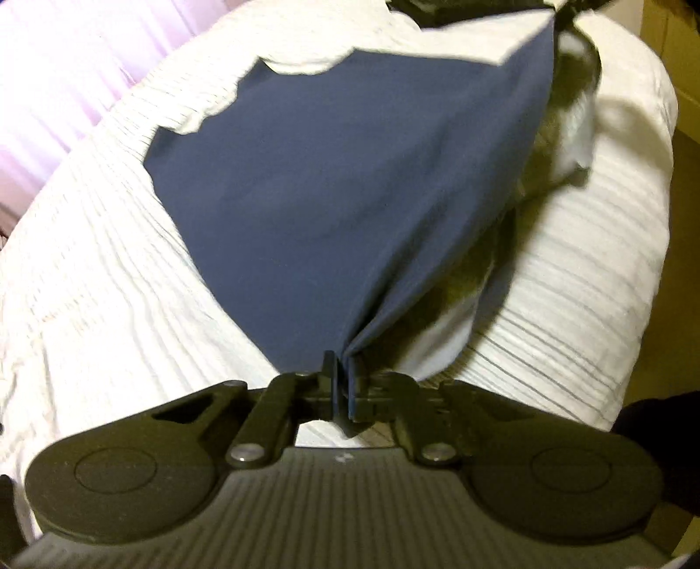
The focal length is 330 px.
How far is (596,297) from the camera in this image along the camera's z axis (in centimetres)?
19.3

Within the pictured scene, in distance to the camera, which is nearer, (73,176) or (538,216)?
(538,216)

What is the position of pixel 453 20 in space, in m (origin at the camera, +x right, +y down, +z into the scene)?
(0.210, -0.494, 0.443)

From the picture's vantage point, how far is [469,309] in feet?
0.639

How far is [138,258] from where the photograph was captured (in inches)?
15.18

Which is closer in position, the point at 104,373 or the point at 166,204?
the point at 104,373

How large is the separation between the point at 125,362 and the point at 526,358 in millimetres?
403

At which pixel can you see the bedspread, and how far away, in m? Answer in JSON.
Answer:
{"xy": [109, 285], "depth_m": 0.381}

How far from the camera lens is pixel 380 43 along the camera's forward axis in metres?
0.480

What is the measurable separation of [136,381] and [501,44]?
72.7 cm

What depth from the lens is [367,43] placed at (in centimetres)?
49.3

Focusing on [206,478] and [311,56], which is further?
[311,56]

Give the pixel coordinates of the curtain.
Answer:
[65,65]

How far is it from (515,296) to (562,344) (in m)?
0.052

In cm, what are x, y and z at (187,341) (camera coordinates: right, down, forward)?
(-15.8, 6.2, 29.9)

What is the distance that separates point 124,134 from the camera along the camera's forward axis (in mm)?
640

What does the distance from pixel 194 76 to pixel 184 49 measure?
450 millimetres

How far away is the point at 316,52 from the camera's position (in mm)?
522

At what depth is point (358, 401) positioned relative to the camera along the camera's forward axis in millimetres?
96
